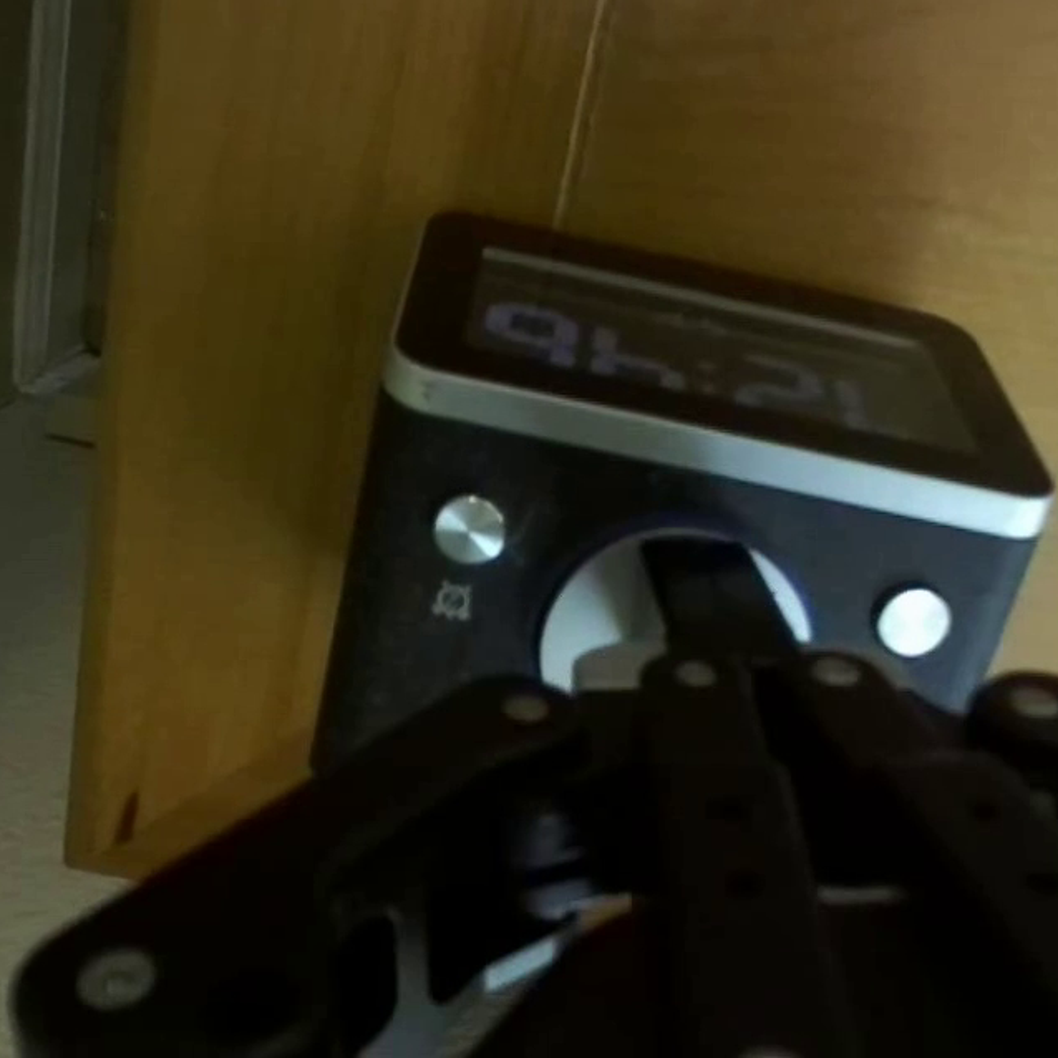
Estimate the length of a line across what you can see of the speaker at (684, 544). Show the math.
Actual span ≈ 9.5 cm
Endpoints: (360, 484), (1012, 606)
Apparent span = √((1012 − 360)² + (606 − 484)²) = 663 px
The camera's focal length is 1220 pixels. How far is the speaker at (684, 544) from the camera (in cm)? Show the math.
Distance from the camera = focal length × actual span / apparent span = 1220 × 9.5 / 663 = 17.5 cm
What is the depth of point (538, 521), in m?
0.172
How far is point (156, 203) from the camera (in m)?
0.229
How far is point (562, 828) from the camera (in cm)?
12.2
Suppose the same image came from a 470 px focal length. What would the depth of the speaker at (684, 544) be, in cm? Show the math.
Distance from the camera = focal length × actual span / apparent span = 470 × 9.5 / 663 = 6.7 cm
